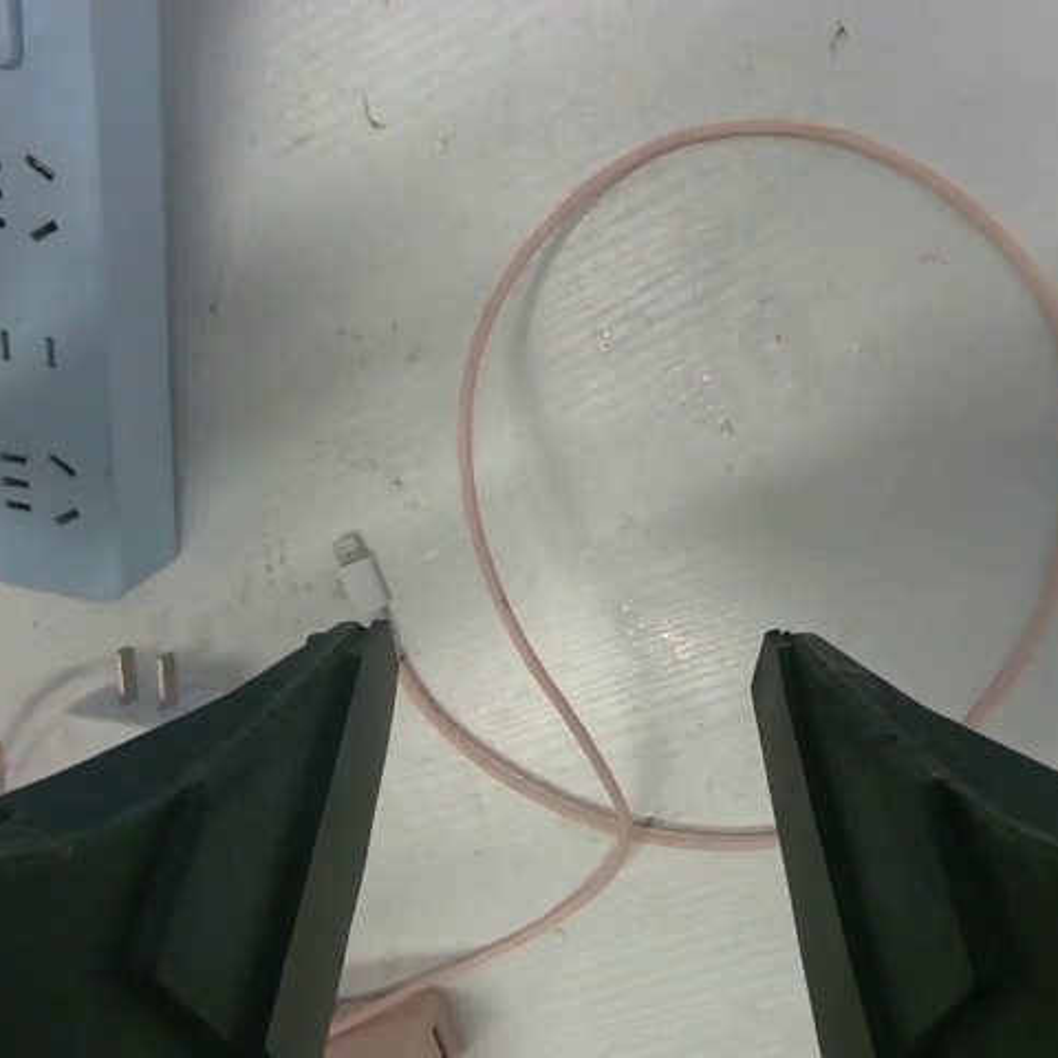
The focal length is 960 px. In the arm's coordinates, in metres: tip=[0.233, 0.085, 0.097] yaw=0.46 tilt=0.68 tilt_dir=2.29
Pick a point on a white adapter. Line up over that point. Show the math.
White adapter: at (42, 67)
Going straight down, the gripper lands at: (654, 520)
Offset right in the picture ≈ -0.130 m
Offset up in the picture ≈ 0.103 m
Picture right, in the arm's axes = (cos(yaw), sin(yaw)) = (cos(0.46), sin(0.46)) = (0.896, 0.444)
Picture up, in the arm's axes = (-sin(yaw), cos(yaw)) = (-0.444, 0.896)
Move = offset right × picture right + offset up × picture up = -0.130 × (0.896, 0.444) + 0.103 × (-0.444, 0.896) = (-0.162, 0.035) m
New position = tip + move = (0.233, 0.085) + (-0.162, 0.035) = (0.071, 0.120) m
Distance to move = √((-0.162)² + 0.035²) = 0.166 m
Lined up before moving (within 0.02 m)? 0.166 ≥ 0.02, so no
